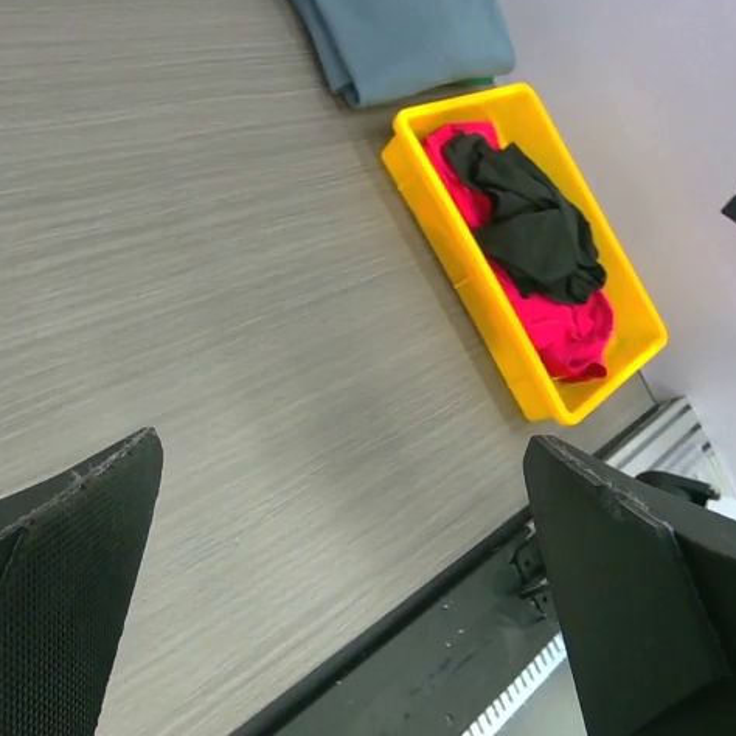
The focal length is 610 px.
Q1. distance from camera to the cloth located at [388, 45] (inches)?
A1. 25.5in

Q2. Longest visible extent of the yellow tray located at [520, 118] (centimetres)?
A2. 37.4cm

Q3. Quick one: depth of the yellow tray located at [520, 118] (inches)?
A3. 30.4in

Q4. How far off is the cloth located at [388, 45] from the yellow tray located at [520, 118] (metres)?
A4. 0.215m

